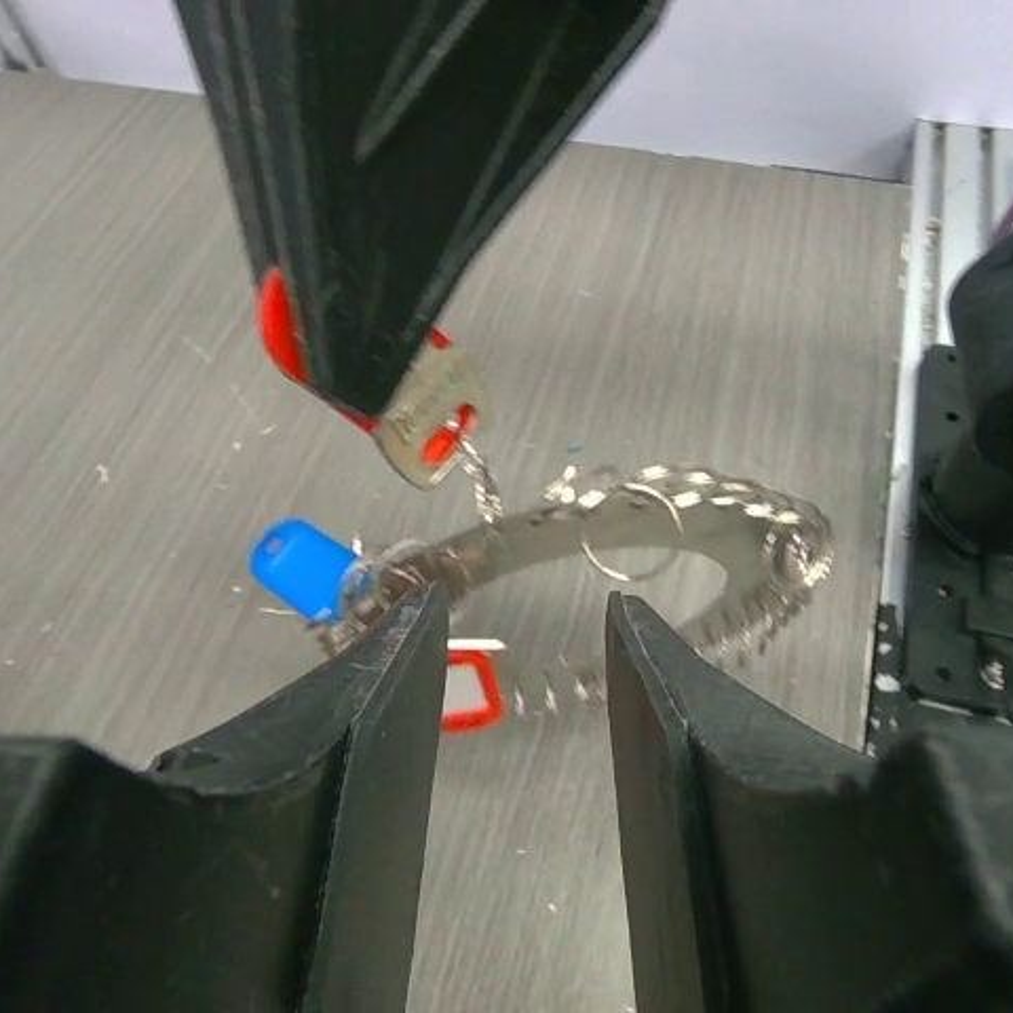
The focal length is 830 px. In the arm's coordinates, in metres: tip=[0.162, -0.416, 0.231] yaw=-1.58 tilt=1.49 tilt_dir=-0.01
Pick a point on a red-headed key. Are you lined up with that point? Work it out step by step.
Red-headed key: pixel (412, 404)
Going straight down, the gripper lands at: (567, 862)
Error right in the image ≈ -0.016 m
Error up in the image ≈ 0.024 m
Image right, in the arm's axes = (cos(yaw), sin(yaw)) = (cos(-1.58), sin(-1.58)) = (-0.009, -1.000)
Image up, in the arm's axes = (-sin(yaw), cos(yaw)) = (1.000, -0.009)
Move = error right · image right + error up · image up = -0.016 · (-0.009, -1.000) + 0.024 · (1.000, -0.009) = (0.024, 0.016) m
Target = tip + move = (0.162, -0.416) + (0.024, 0.016) = (0.186, -0.400) m
Distance to move = √(0.024² + 0.016²) = 0.029 m
Lined up (within 0.02 m)? 0.029 ≥ 0.02, so no
